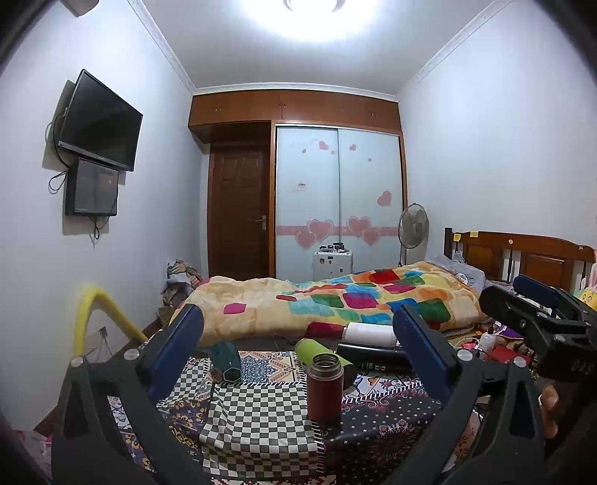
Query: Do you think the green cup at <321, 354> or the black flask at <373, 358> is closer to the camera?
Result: Should be the green cup.
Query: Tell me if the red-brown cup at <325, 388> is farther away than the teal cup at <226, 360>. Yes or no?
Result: No
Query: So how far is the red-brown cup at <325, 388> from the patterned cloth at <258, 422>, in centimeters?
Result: About 14.4 centimeters, straight-line.
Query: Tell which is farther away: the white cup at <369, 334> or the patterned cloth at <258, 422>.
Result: The farther one is the white cup.
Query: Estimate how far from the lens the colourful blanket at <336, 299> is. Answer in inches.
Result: The depth is 41.0 inches.
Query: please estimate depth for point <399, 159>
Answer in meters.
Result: Estimated at 2.458 meters.
